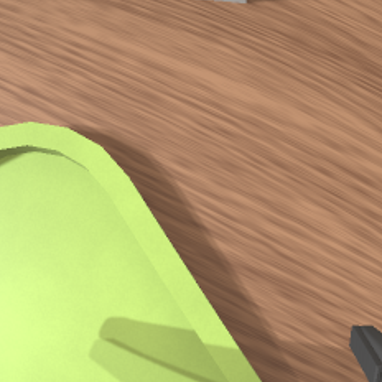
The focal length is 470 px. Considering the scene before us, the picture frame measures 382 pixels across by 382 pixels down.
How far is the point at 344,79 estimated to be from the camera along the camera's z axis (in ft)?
0.503

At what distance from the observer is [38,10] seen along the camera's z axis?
16.4 cm

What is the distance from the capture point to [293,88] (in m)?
0.153

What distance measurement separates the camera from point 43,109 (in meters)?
0.156

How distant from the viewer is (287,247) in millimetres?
143

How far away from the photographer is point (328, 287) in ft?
0.457

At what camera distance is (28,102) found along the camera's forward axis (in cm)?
15.6

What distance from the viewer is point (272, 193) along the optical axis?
0.146 metres

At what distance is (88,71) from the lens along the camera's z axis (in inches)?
6.21
